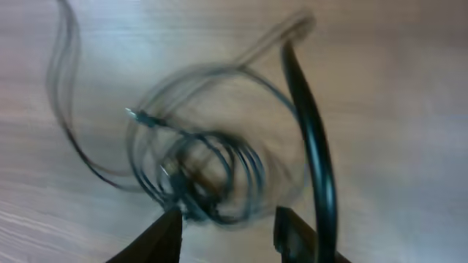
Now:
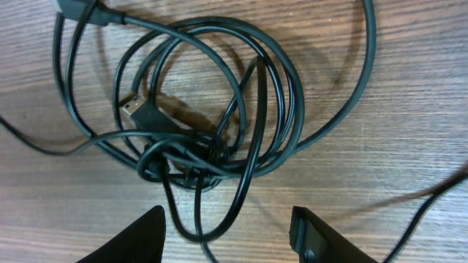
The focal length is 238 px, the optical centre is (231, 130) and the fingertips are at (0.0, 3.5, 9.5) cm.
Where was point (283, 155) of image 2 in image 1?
[248, 217]
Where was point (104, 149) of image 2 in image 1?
[143, 185]
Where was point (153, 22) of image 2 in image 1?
[184, 132]
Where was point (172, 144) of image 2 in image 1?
[186, 195]
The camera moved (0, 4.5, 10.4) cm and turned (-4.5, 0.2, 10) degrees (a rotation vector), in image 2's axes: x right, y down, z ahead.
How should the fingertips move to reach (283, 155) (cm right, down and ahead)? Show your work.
Match in image 1: (248, 217)
Lens distortion: small
Without the rotation = (248, 217) rotated by (4.5, -0.2, -10) degrees = (260, 192)
Disparity in y = 192 - 155 = 37 px
Pixels from centre = 192 - 130 = 62 px
Depth = (focal length × move down - pixels from centre × move ahead) / disparity = (238 × 4.5 - 62 × 10.4) / 37 = (1071 - 644.8) / 37 = 426.2 / 37 = 11.5 cm
Right of the camera = (x - centre x) × depth / focal length = (283 - 231) × 11.5 / 238 = 2.5 cm
Down from the camera = (y - centre y) × depth / focal length = (155 - 130) × 11.5 / 238 = 1.2 cm
Offset = (right, down, depth) - fingertips = (2.5, 1.2, 11.5) - (0.0, 3.5, 9.5) = (2.5, -2.3, 2.0) cm
If I closed now, would that point be between the fingertips? no
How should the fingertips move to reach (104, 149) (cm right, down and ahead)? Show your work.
Match in image 1: (143, 185)
Lens distortion: small
Without the rotation = (143, 185) rotated by (4.5, -0.2, -10) degrees = (153, 180)
Disparity in x = 153 - 104 = 49 px
Pixels from centre = 153 - 231 = -78 px
Depth = (focal length × move right - pixels from centre × move ahead) / disparity = (238 × 0 - (-78) × 10.4) / 49 = (0 - (-811.2)) / 49 = 811.2 / 49 = 16.6 cm
Right of the camera = (x - centre x) × depth / focal length = (104 - 231) × 16.6 / 238 = -8.9 cm
Down from the camera = (y - centre y) × depth / focal length = (149 - 130) × 16.6 / 238 = 1.3 cm
Offset = (right, down, depth) - fingertips = (-8.9, 1.3, 16.6) - (0.0, 3.5, 9.5) = (-8.9, -2.2, 7.1) cm
If I closed now, would that point be between the fingertips? no
